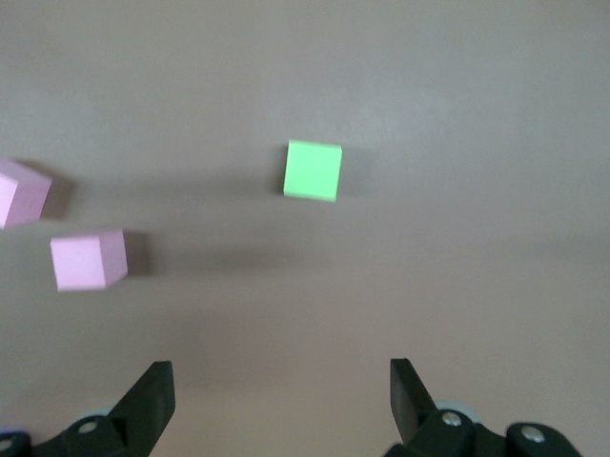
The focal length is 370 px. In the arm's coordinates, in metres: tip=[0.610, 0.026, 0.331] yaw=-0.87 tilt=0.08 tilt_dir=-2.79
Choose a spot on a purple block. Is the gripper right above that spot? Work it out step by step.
Purple block: pixel (24, 188)
Spot straight below the gripper: (303, 225)
Gap right in the image ≈ -0.334 m
Gap up in the image ≈ 0.060 m
Image right, in the arm's axes = (cos(yaw), sin(yaw)) = (cos(-0.87), sin(-0.87)) = (0.645, -0.764)
Image up, in the arm's axes = (-sin(yaw), cos(yaw)) = (0.764, 0.645)
Move = gap right × image right + gap up × image up = -0.334 × (0.645, -0.764) + 0.060 × (0.764, 0.645) = (-0.170, 0.294) m
Target = tip + move = (0.610, 0.026) + (-0.170, 0.294) = (0.440, 0.320) m
Length of the move = √((-0.170)² + 0.294²) = 0.340 m
Lined up (within 0.02 m)? 0.340 ≥ 0.02, so no
